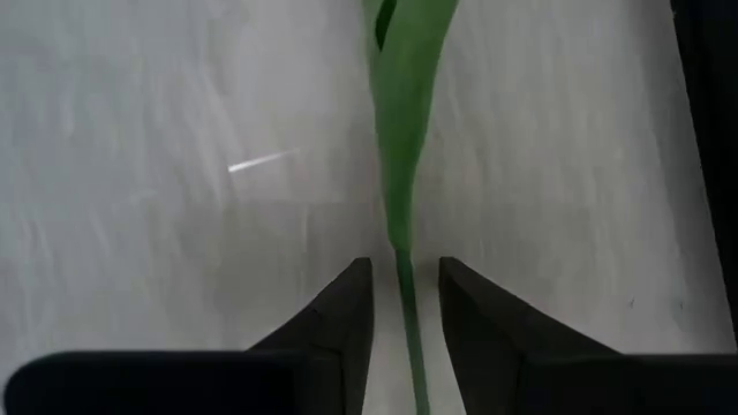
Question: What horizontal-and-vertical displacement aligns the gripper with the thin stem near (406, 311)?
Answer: left by 0.001m and down by 0.011m

